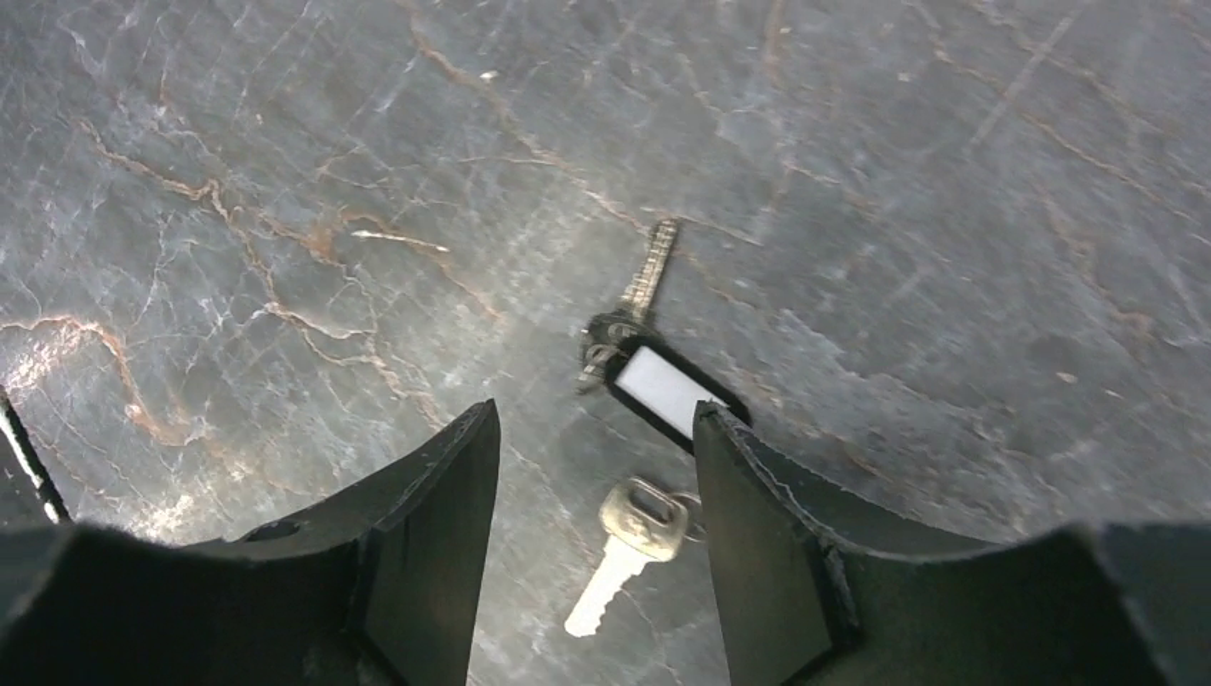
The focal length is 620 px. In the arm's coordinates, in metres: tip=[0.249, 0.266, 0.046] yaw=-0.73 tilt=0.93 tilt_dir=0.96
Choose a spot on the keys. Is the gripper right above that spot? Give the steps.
Keys: pixel (660, 389)
Where the gripper would land: (614, 404)
Error right in the image ≈ 0.014 m
Error up in the image ≈ 0.006 m
Image right, in the arm's axes = (cos(yaw), sin(yaw)) = (cos(-0.73), sin(-0.73)) = (0.745, -0.667)
Image up, in the arm's axes = (-sin(yaw), cos(yaw)) = (0.667, 0.745)
Move = error right * image right + error up * image up = 0.014 * (0.745, -0.667) + 0.006 * (0.667, 0.745) = (0.014, -0.005) m
Target = tip + move = (0.249, 0.266) + (0.014, -0.005) = (0.263, 0.261) m
Length of the move = sqrt(0.014^2 + (-0.005)^2) = 0.015 m
Lined up (within 0.02 m)? 0.015 < 0.02, so yes
